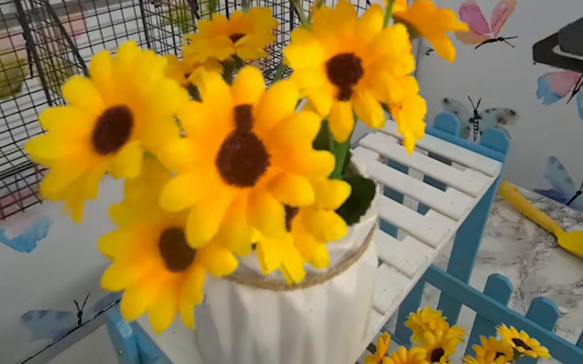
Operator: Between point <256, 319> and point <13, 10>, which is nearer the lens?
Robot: I'd say point <256, 319>.
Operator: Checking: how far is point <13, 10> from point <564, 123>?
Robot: That's roughly 82.5 cm.
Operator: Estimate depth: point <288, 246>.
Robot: It's roughly 11.8 cm from the lens.
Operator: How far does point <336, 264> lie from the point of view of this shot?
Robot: Approximately 17.2 cm.
